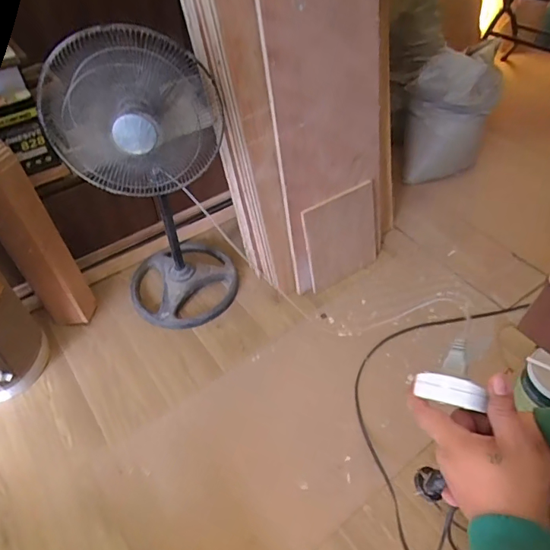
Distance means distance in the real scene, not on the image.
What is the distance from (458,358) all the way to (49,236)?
134.8cm

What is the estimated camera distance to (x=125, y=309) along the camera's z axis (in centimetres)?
158.2

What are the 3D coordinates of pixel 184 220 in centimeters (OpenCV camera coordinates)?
(-35.0, -21.1, 173.8)

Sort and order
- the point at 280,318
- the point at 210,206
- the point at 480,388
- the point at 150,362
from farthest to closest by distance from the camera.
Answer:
the point at 210,206 > the point at 280,318 > the point at 150,362 > the point at 480,388

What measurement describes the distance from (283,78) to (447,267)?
89.0 centimetres

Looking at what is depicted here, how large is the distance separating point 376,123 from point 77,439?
1334 millimetres

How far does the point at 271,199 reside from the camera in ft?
4.568

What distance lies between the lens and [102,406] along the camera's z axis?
1367 millimetres

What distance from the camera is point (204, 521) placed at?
112.7 centimetres

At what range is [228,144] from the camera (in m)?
1.331

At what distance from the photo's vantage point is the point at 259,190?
1.375 metres

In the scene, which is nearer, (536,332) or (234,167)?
(536,332)

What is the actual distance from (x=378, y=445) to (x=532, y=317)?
2.062ft

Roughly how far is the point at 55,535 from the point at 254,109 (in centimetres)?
122.3

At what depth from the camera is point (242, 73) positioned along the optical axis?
46.59 inches

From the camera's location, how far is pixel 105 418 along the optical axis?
4.394 feet

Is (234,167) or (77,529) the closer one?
(77,529)

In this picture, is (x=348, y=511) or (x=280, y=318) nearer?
(x=348, y=511)

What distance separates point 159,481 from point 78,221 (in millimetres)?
949

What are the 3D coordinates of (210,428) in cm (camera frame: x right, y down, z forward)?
(-18.4, 43.7, 126.8)

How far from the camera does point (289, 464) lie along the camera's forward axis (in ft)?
4.059

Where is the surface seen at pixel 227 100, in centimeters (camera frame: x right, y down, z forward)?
(-12.9, -47.3, 121.1)

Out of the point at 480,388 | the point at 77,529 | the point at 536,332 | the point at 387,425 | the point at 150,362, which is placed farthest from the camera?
the point at 150,362
